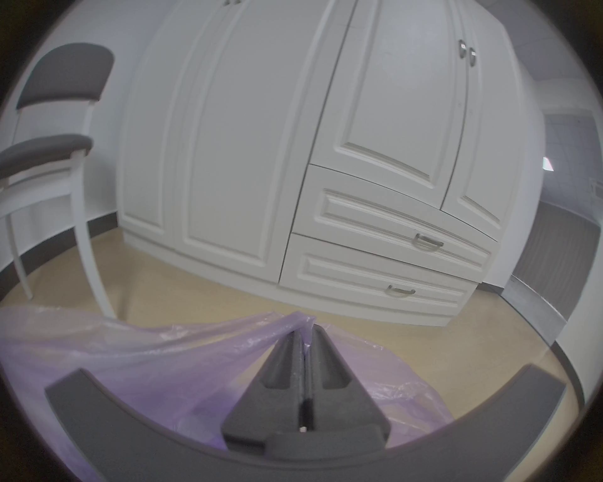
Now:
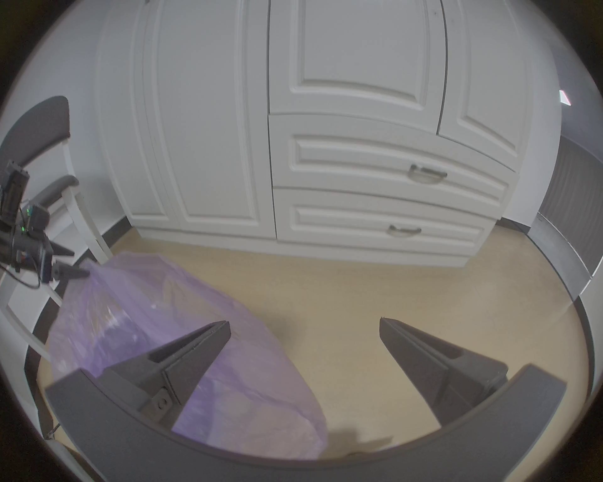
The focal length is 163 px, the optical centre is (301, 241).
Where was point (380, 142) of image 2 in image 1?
[395, 211]
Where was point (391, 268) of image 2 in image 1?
[383, 326]
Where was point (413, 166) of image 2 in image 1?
[417, 234]
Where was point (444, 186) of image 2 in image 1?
[439, 254]
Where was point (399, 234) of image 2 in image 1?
[395, 294]
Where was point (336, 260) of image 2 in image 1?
[332, 314]
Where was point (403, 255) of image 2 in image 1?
[395, 314]
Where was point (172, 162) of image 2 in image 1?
[192, 177]
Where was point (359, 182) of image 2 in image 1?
[371, 243]
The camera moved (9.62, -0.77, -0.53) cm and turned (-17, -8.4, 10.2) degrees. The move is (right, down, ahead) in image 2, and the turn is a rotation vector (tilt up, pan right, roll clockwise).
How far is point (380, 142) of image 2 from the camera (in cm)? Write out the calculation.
Match in image 1: (395, 211)
Lens distortion: too large to triangulate
Depth ≈ 31.2 cm
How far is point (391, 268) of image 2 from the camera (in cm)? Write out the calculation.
Match in image 1: (383, 326)
Lens distortion: too large to triangulate
Depth ≈ 54.4 cm
